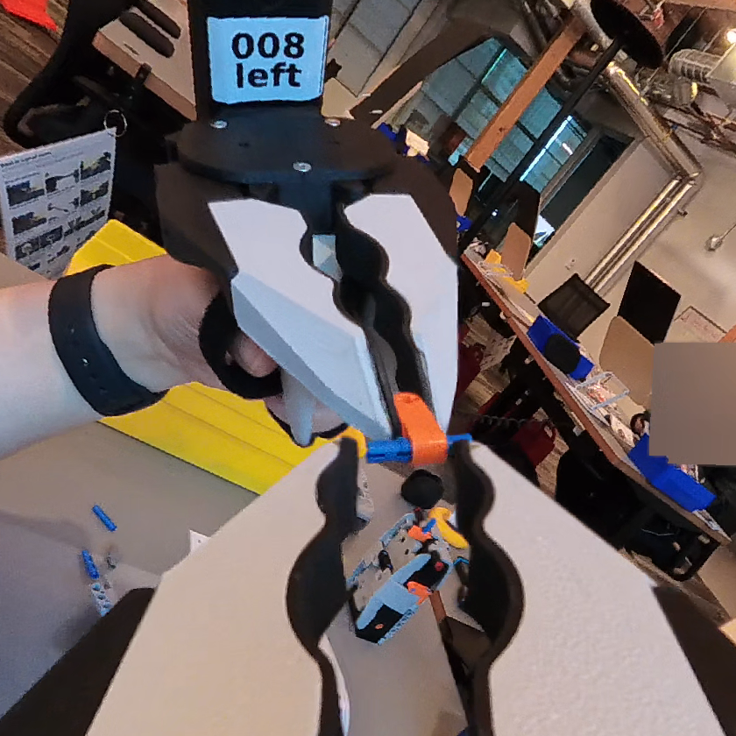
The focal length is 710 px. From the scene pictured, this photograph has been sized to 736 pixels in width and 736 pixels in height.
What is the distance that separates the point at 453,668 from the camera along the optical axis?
0.67 metres

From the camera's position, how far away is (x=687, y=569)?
3.02 meters

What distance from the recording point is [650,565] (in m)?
3.19

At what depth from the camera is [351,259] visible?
0.739 ft

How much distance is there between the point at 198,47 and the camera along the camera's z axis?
258 millimetres

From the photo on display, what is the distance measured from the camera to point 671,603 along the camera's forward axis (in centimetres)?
8.4
